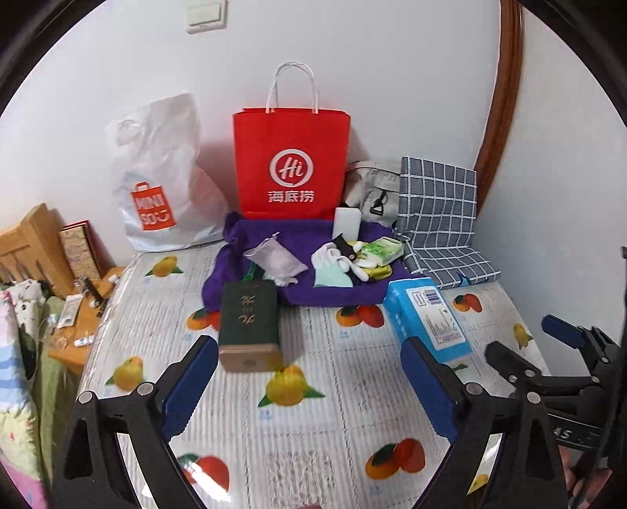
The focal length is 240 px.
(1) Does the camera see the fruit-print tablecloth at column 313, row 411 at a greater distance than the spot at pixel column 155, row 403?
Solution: Yes.
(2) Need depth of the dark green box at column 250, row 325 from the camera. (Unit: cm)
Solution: Around 29.4 cm.
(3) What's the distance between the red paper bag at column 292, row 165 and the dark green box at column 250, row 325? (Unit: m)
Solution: Around 0.328 m.
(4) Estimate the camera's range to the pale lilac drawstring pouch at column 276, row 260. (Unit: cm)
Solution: Around 43.9 cm.
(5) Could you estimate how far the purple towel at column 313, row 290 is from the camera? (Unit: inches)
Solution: Around 15.0 in.
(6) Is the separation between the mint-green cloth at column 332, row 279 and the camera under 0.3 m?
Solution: No.
